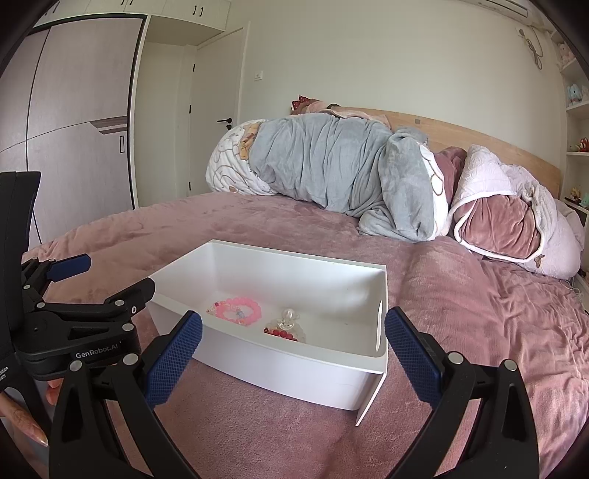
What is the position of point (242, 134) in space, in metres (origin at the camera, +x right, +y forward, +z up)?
(-0.249, 0.967, 0.523)

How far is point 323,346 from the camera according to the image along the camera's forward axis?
28.8cm

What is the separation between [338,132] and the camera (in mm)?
831

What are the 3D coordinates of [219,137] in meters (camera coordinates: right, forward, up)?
(-0.730, 1.961, 1.047)

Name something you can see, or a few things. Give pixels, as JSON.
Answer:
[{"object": "pink bead bracelet", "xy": [238, 310]}]

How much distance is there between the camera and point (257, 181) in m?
0.967

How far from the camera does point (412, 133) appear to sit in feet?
2.752

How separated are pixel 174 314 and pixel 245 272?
0.166 metres

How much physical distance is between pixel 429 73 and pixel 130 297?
159.9 centimetres

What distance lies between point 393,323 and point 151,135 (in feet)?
8.687

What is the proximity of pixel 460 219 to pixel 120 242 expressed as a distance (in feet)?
3.456

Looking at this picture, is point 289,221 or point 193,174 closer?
point 289,221

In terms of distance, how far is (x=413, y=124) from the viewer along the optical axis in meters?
1.031

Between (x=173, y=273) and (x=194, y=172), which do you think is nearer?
(x=173, y=273)

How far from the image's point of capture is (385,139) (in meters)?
0.751

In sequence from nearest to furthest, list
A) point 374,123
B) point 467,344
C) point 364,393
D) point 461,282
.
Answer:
point 364,393 → point 467,344 → point 461,282 → point 374,123

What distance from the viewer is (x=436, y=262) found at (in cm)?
45.5

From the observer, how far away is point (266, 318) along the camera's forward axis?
33.5 centimetres
